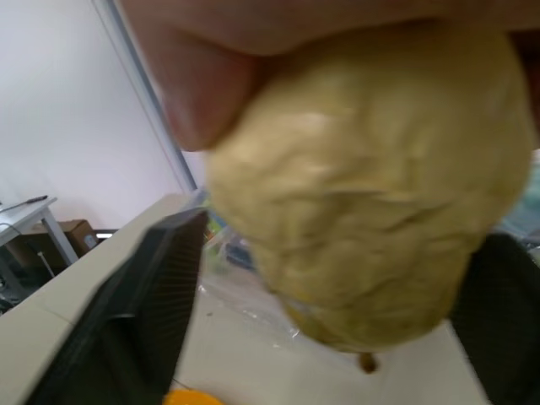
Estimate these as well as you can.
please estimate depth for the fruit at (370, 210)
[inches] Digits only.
2
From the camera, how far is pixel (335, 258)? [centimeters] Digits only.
6
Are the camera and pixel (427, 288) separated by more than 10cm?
no
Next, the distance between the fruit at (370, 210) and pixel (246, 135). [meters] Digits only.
0.03
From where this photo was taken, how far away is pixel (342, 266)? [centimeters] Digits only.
6
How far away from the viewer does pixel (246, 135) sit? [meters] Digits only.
0.06
